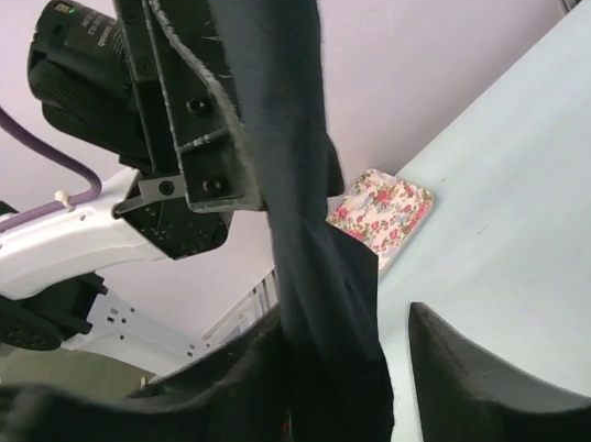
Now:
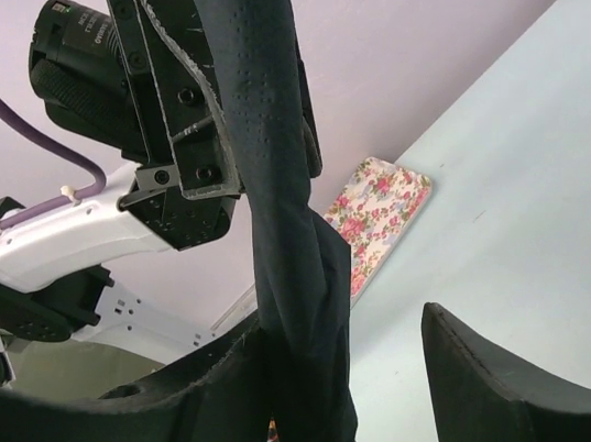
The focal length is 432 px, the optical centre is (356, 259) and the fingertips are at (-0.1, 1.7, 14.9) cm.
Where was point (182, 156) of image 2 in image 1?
[189, 167]
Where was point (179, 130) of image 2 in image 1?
[188, 140]
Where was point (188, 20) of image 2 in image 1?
[202, 28]
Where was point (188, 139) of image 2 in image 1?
[198, 150]
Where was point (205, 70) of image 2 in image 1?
[222, 81]
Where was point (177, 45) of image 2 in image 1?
[192, 54]
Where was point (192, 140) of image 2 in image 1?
[201, 151]
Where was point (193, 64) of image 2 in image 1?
[208, 74]
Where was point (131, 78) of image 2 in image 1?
[137, 85]
